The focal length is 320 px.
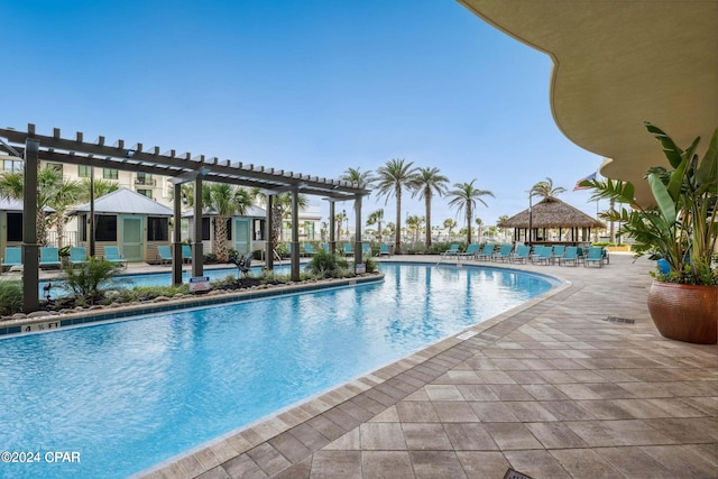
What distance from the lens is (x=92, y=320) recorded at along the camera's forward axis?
607cm

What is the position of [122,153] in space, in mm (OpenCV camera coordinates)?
(-5087, -1861, 6980)

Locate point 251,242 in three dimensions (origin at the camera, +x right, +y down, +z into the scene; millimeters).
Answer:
(-6354, 200, 19219)

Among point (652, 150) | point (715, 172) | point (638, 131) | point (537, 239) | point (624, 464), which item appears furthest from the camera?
point (537, 239)

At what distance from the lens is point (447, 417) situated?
2.38 metres

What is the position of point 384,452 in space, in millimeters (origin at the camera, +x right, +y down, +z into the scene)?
(155, 1312, 1994)

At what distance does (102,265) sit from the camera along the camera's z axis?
22.7ft

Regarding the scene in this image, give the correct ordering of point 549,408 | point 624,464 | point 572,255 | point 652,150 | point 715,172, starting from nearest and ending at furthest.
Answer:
point 624,464 < point 549,408 < point 715,172 < point 652,150 < point 572,255

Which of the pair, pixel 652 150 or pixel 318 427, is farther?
pixel 652 150

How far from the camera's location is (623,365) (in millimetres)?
3383

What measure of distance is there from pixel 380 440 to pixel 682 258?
463 centimetres

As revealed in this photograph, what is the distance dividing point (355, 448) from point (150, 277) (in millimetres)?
12710

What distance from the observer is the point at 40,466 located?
254 cm

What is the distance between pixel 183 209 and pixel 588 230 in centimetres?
3155

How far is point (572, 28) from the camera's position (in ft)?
10.7

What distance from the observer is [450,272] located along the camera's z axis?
15.5 metres

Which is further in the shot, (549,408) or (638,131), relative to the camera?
(638,131)

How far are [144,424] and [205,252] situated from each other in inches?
615

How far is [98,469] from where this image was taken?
2.57 metres

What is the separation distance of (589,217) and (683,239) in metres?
23.2

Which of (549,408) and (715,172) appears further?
(715,172)

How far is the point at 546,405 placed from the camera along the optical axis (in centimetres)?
255

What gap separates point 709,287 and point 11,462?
7071 millimetres
